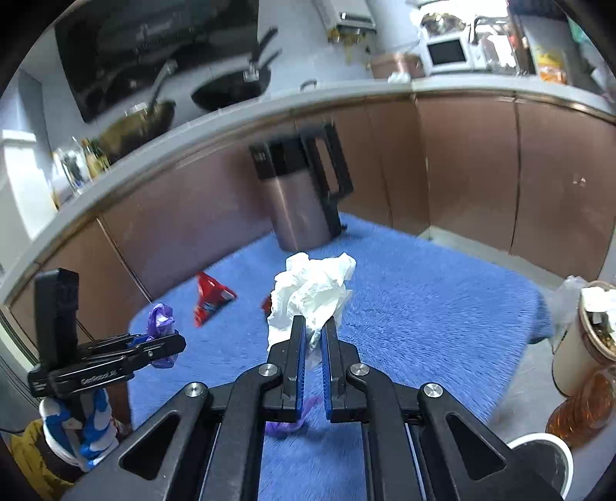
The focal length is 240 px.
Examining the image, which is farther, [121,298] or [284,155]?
[121,298]

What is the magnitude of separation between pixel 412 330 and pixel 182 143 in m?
0.579

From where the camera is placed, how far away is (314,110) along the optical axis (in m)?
0.590

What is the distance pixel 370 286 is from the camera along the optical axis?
0.352 metres

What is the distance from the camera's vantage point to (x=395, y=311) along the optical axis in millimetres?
298

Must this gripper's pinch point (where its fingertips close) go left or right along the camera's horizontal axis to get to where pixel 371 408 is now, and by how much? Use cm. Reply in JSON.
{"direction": "right", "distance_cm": 1.7}

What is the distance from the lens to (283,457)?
0.174 meters

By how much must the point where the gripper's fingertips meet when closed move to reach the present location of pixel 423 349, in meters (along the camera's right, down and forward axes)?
(0.125, 0.063, 0.108)

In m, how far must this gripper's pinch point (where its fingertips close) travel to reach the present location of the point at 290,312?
0.016

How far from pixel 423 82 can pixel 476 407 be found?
1.045 m

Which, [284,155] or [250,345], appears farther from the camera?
[284,155]

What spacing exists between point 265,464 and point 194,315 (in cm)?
31.9

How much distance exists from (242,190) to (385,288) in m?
0.430

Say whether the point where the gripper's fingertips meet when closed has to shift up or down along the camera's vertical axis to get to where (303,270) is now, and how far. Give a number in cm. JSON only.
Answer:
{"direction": "up", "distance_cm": 3.2}

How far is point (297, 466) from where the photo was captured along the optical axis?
164 millimetres

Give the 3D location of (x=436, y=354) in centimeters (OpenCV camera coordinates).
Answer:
(13.8, 10.3, 22.5)

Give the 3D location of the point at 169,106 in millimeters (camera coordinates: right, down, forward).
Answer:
(-464, -506, 542)

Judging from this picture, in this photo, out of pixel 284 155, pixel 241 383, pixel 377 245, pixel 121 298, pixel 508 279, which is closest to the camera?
pixel 241 383

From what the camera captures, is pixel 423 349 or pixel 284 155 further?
pixel 284 155

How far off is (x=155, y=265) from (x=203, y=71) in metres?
0.950

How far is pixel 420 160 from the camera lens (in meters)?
0.902

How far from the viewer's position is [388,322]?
0.286 m

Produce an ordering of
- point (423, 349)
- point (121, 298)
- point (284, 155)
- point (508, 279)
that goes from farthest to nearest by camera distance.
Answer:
point (121, 298) > point (284, 155) > point (508, 279) > point (423, 349)

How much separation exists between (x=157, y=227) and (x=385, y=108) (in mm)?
838

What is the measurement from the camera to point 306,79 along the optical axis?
103.3cm

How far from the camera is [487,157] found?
0.648 metres

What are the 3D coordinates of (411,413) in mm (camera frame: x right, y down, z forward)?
(32, 49, 61)
